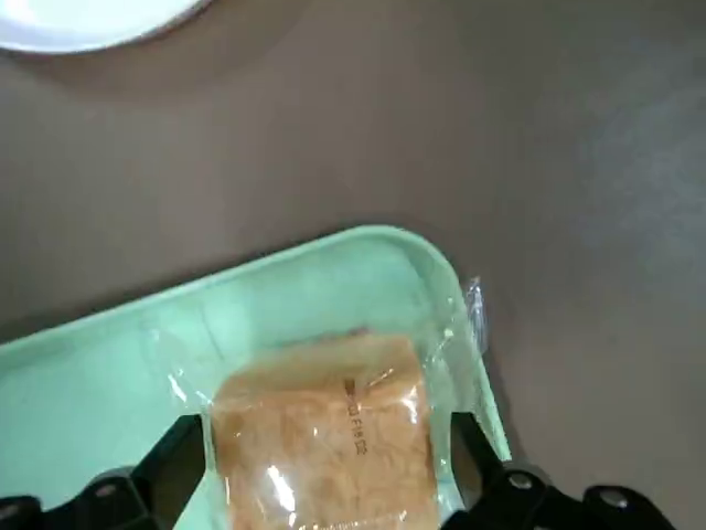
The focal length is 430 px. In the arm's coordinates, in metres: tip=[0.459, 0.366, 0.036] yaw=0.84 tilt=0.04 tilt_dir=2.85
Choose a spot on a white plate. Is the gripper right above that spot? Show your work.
White plate: pixel (88, 22)
Where the gripper would land: (331, 416)
Gap right in the image ≈ -0.092 m
Gap up in the image ≈ 0.147 m
Image right, in the arm's axes = (cos(yaw), sin(yaw)) = (cos(0.84), sin(0.84)) = (0.667, 0.745)
Image up, in the arm's axes = (-sin(yaw), cos(yaw)) = (-0.745, 0.667)
Move = gap right · image right + gap up · image up = -0.092 · (0.667, 0.745) + 0.147 · (-0.745, 0.667) = (-0.171, 0.030) m
New position = tip + move = (0.459, 0.366) + (-0.171, 0.030) = (0.288, 0.396) m
Length of the move = √((-0.171)² + 0.030²) = 0.174 m
Lined up (within 0.02 m)? 0.174 ≥ 0.02, so no
